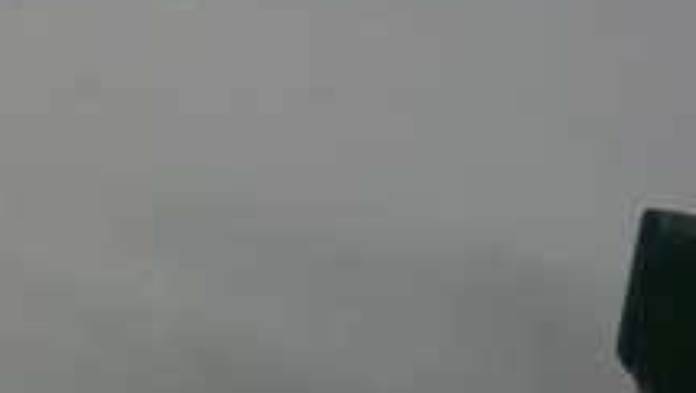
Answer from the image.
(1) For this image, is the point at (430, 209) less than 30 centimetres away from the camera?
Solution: yes
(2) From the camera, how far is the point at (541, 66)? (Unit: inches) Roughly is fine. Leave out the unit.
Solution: 7
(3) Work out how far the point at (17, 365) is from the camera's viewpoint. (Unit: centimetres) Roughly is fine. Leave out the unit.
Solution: 13
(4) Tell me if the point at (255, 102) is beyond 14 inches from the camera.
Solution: no
